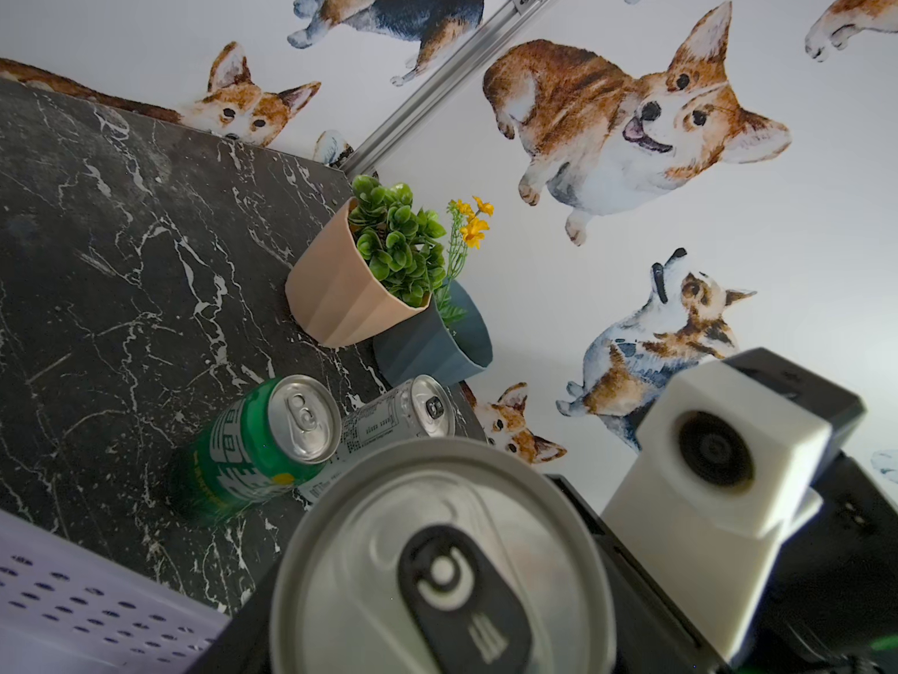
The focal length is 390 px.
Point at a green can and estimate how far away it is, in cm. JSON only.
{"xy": [267, 444], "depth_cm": 21.9}
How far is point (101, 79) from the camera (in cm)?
36.0
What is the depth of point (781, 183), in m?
0.550
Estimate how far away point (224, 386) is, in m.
0.328
